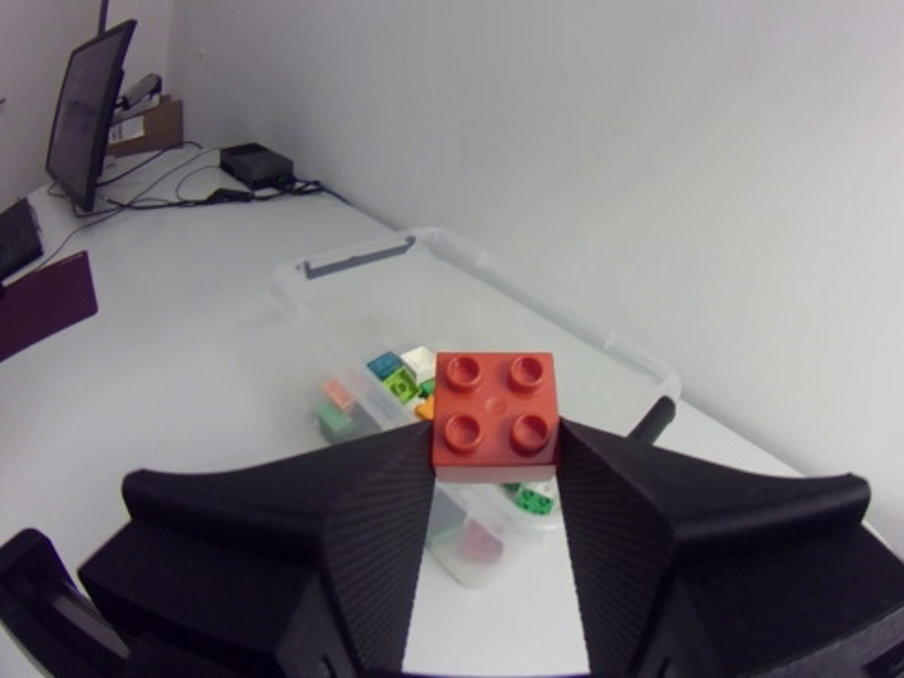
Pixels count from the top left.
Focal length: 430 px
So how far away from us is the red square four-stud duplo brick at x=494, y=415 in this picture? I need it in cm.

10.1

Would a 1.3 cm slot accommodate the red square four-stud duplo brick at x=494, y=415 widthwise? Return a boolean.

false

